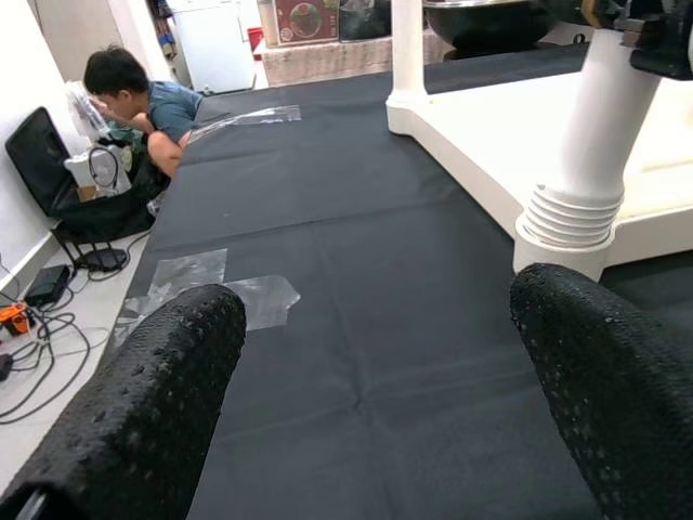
### Depth estimate for the ribbed collar at [565, 217], please.
Approximately 24.4 cm

### Is distance camera to pixel [298, 381] smaller than 40 cm?
Yes

### Work out how far pixel [585, 99] is from the camera's viewpoint.
Approximately 21.9 cm

### Is the distance from the camera to pixel [674, 238] greater than the distance to pixel [388, 366]?
Yes

### how far away is pixel [628, 466] from the camera in this shot
Approximately 6.5 cm

### Can you measure the ribbed collar at [565, 217] to pixel [585, 99]?
Approximately 6.2 cm

### What's the front-to-back distance from pixel [612, 364] to pixel [342, 34], relative to the camera?
Approximately 111.9 cm

